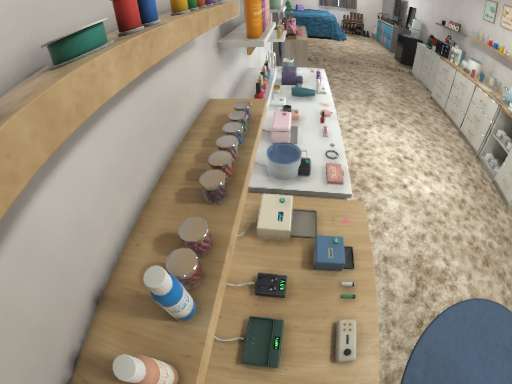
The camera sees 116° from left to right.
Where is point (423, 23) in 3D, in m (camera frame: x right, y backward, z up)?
(3.812, -3.939, 3.835)

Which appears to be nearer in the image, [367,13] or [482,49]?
[482,49]

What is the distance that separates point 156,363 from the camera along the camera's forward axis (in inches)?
7.50

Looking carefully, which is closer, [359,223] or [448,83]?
[359,223]

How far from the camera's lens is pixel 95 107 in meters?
0.140

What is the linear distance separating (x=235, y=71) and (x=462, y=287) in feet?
6.804

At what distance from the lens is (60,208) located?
23.0 centimetres

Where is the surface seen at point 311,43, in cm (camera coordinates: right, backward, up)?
(145.0, -570.4, 387.9)

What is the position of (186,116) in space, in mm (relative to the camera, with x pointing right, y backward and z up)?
(-165, -566, 179)

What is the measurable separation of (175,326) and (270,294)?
0.519 metres

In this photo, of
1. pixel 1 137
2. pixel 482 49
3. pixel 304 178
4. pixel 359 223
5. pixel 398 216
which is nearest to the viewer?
pixel 1 137

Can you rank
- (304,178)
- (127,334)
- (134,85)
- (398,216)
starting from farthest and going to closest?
(398,216), (304,178), (134,85), (127,334)

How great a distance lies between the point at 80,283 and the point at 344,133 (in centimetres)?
287.9

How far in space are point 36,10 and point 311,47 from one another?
640.7cm

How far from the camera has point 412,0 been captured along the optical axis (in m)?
4.145

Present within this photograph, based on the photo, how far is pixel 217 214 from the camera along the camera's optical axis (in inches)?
15.48

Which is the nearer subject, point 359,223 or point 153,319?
point 153,319

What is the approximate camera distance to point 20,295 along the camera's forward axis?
162 millimetres

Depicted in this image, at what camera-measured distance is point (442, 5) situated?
3.015 metres

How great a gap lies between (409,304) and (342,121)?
225.8 cm

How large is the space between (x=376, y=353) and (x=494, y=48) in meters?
4.028

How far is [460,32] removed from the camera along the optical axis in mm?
2671

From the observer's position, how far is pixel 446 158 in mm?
2377
